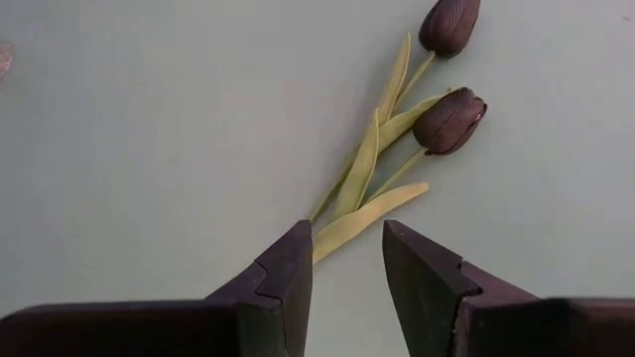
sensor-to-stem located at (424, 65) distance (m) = 0.222
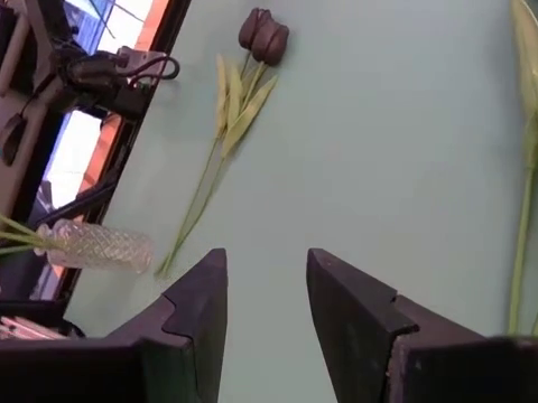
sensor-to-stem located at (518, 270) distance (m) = 0.212
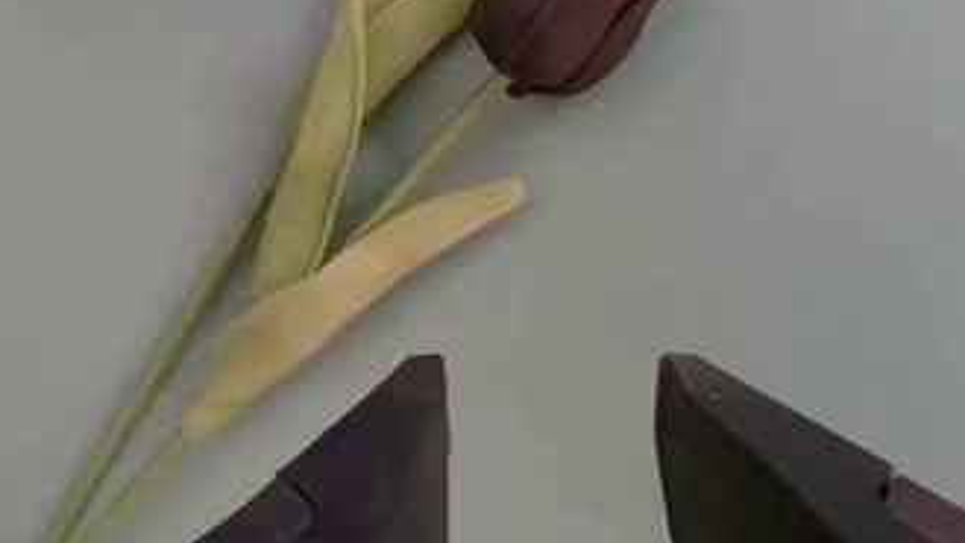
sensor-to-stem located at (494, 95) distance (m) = 0.212
